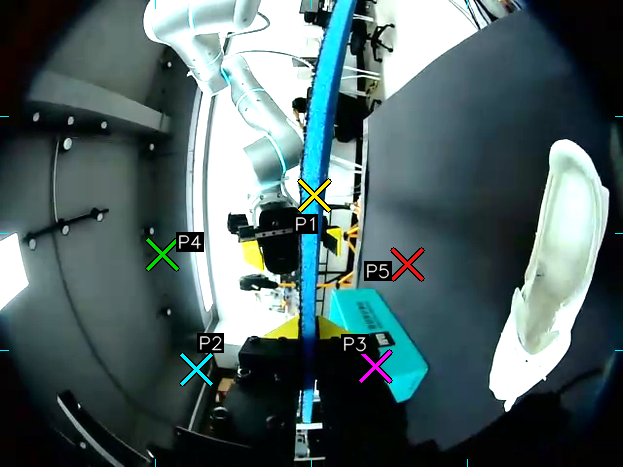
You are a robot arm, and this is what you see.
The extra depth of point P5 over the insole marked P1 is 43 centimetres.
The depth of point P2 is 286 centimetres.
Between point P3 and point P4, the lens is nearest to point P3.
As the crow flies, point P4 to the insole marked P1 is 365 centimetres.
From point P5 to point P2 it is 413 centimetres.
